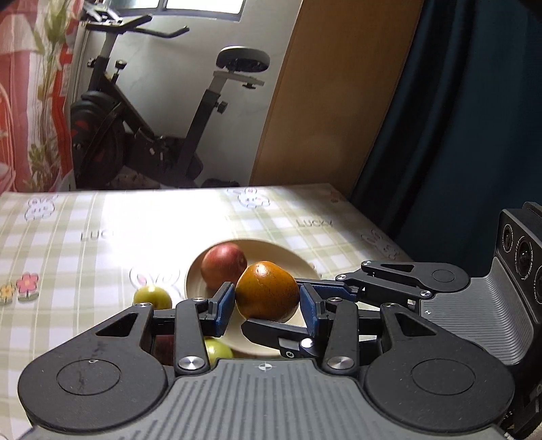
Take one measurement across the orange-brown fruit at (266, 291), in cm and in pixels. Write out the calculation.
Physical size ≈ 3.5 cm
Edges: (264, 319), (270, 262)
Size in pixels = √((270 − 264)² + (319 − 262)²) = 57 px
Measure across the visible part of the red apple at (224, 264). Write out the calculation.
Physical size ≈ 6.1 cm
Edges: (201, 273), (245, 257)
Size in pixels = √((245 − 201)² + (273 − 257)²) = 47 px
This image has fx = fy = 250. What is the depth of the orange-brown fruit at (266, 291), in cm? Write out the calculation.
Distance from the camera = focal length × physical size / size in pixels = 250 × 3.5 / 57 = 15.4 cm
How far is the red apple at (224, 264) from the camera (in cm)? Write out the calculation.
Distance from the camera = focal length × physical size / size in pixels = 250 × 6.1 / 47 = 32.4 cm
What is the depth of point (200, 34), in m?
0.941
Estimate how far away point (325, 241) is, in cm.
49.7
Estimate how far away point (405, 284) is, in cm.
15.8
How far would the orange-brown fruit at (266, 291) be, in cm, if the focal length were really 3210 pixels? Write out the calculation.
Distance from the camera = focal length × physical size / size in pixels = 3210 × 3.5 / 57 = 197.1 cm
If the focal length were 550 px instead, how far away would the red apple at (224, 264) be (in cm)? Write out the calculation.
Distance from the camera = focal length × physical size / size in pixels = 550 × 6.1 / 47 = 71.4 cm
